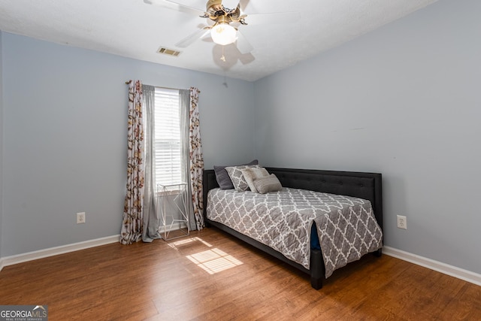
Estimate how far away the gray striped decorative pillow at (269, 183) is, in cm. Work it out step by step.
Opposite edges: (255, 188), (279, 181)
Actual size ≈ 32.6 cm
Size in pixels = √((279 − 255)² + (188 − 181)²) = 25 px
Focal length ≈ 220 px
Depth = focal length × actual size / size in pixels = 220 × 32.6 / 25 = 286.9 cm
